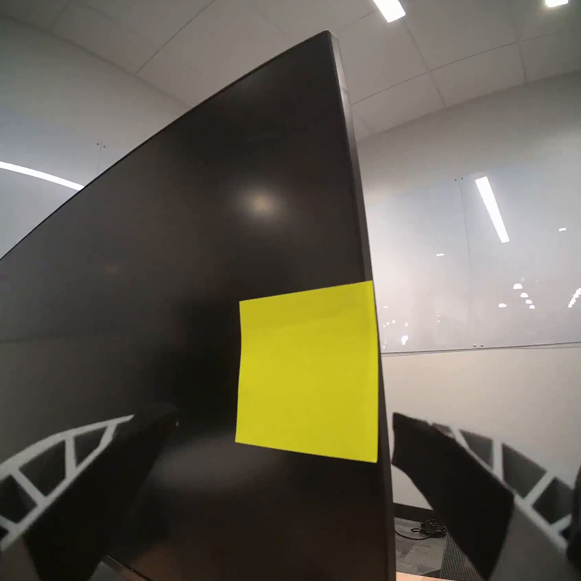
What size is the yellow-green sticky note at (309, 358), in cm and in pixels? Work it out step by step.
Real size ≈ 7.7 cm
Edge pixels: (307, 454), (312, 290)
Size in pixels = sqrt((312 - 307)^2 + (454 - 290)^2) = 164 px
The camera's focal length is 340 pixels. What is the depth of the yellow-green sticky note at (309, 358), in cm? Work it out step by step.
Depth = focal length * real size / size in pixels = 340 * 7.7 / 164 = 16.0 cm
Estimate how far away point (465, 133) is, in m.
2.28
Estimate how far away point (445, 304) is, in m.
2.31
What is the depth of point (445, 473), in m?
0.08
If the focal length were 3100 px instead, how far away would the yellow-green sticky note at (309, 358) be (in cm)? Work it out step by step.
Depth = focal length * real size / size in pixels = 3100 * 7.7 / 164 = 145.5 cm
